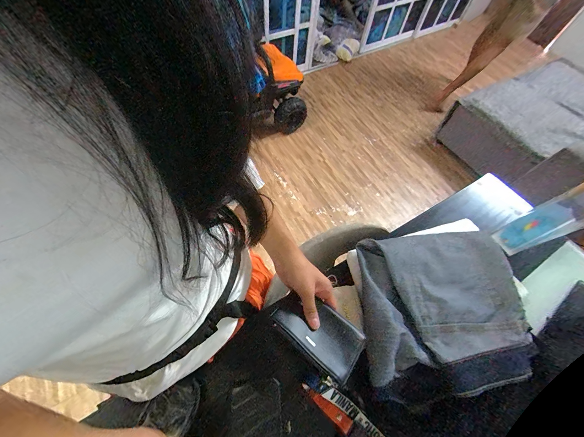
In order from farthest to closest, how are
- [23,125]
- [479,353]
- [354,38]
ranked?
1. [354,38]
2. [479,353]
3. [23,125]

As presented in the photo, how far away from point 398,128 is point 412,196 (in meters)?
0.671

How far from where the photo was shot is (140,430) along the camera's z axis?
0.883ft

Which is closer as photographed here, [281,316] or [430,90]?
[281,316]

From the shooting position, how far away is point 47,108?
11.2 centimetres

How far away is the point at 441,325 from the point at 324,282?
0.703 feet

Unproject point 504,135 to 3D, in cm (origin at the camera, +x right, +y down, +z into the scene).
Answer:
(127.6, -50.1, 149.2)

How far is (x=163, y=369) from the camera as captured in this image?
12.26 inches

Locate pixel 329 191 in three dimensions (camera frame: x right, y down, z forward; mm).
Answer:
(234, -169, 1561)

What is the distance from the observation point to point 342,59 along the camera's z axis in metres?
2.327

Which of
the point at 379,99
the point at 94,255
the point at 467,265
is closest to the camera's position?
the point at 94,255

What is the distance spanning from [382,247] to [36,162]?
0.464 meters

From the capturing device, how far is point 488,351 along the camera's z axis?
0.388 m

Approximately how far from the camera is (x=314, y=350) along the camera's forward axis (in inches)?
13.21

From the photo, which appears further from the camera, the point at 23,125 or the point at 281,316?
the point at 281,316

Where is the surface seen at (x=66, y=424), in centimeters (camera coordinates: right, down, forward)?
(-22.8, 20.8, 25.0)

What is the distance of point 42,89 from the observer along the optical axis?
10.9 centimetres

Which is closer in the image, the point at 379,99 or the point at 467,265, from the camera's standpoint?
the point at 467,265

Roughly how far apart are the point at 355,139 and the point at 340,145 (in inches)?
5.58

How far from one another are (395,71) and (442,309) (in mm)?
2522

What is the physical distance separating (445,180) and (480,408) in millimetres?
1630

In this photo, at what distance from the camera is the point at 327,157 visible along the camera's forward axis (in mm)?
1693

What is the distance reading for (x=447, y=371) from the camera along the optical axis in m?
0.380
